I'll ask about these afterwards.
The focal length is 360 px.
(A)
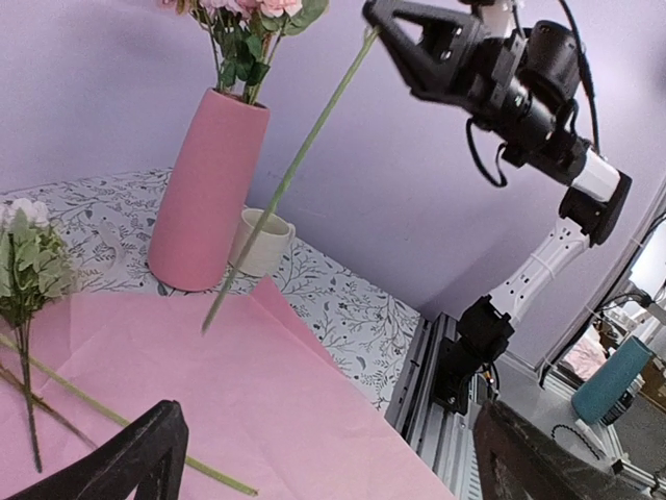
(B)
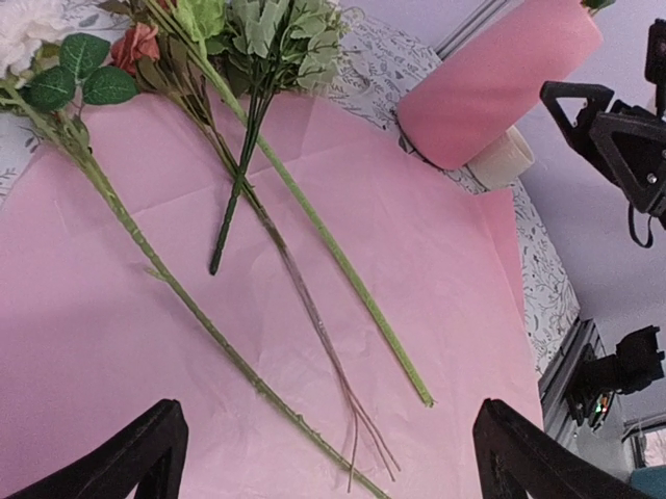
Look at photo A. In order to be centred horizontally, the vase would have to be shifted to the right.
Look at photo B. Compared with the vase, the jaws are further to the left in the image.
